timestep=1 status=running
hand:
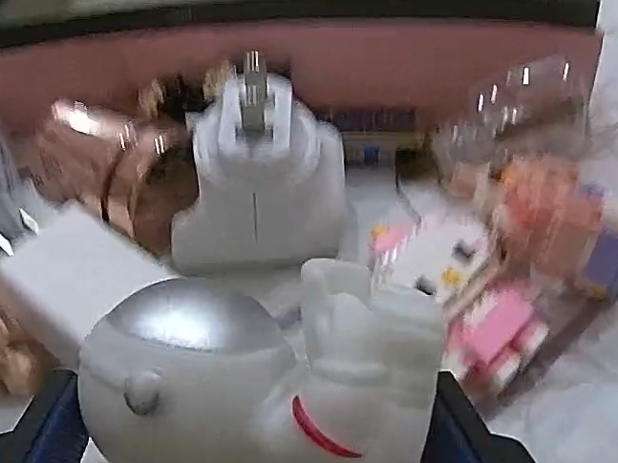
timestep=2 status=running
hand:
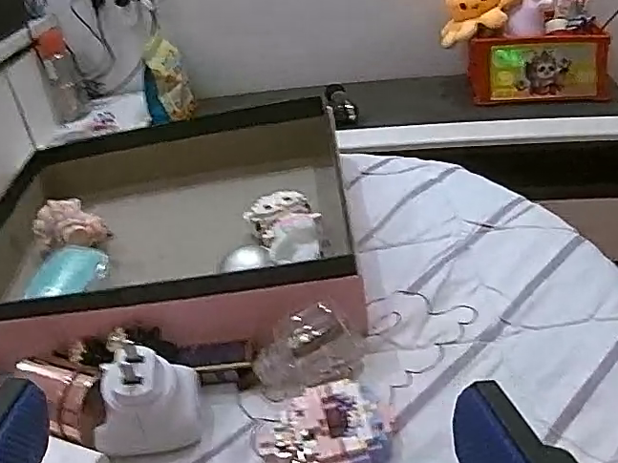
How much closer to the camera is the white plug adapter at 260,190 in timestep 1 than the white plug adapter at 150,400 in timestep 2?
0.109 m.
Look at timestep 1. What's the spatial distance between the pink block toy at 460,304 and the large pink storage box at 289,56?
0.110 m.
